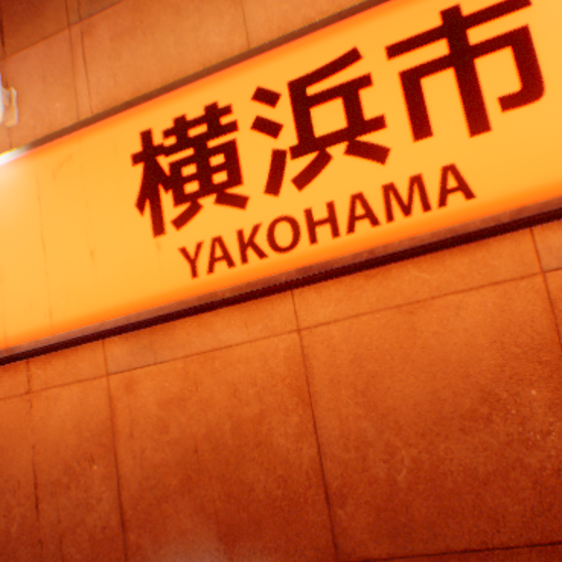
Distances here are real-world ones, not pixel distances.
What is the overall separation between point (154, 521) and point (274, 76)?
3149mm

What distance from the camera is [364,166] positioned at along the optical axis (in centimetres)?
315

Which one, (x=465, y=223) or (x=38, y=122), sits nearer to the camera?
(x=465, y=223)

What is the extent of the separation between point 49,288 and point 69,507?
5.44 ft

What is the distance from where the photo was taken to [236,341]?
3343 mm

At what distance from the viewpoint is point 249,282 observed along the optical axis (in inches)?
126

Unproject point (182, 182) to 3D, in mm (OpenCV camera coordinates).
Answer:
(-690, -656, 3576)

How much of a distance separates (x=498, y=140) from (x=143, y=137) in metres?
2.40

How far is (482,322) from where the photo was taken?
287 centimetres

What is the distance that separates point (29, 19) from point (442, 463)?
503 centimetres

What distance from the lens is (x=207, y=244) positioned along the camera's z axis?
3383mm

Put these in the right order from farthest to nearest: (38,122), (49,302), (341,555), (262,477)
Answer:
(38,122), (49,302), (262,477), (341,555)

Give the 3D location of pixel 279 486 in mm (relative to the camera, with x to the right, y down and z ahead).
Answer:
(-11, 1340, 2984)

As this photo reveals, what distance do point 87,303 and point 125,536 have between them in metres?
1.70

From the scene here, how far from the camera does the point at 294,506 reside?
9.58ft

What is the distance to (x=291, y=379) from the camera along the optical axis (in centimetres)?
315

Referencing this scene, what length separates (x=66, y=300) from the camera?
366cm

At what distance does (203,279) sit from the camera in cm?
333

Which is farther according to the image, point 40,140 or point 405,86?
point 40,140

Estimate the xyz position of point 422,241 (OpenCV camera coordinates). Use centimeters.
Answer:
(83, -21, 291)

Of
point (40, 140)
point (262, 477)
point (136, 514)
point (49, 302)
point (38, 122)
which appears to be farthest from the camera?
point (38, 122)

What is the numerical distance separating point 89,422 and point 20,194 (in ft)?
6.24

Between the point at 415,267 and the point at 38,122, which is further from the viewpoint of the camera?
the point at 38,122
